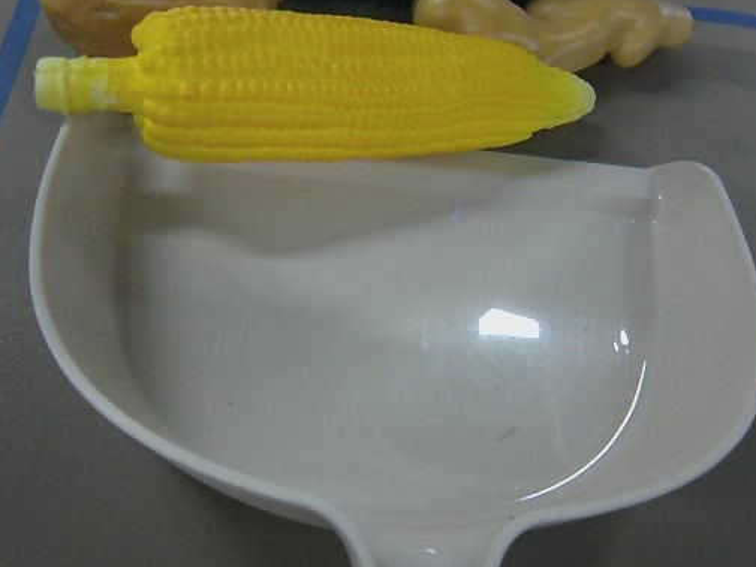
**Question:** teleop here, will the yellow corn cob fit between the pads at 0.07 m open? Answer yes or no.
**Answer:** Yes

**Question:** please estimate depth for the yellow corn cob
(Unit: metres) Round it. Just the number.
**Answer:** 0.21

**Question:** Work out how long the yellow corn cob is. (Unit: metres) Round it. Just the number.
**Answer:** 0.20

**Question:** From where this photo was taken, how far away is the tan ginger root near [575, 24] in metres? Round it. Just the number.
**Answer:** 0.29

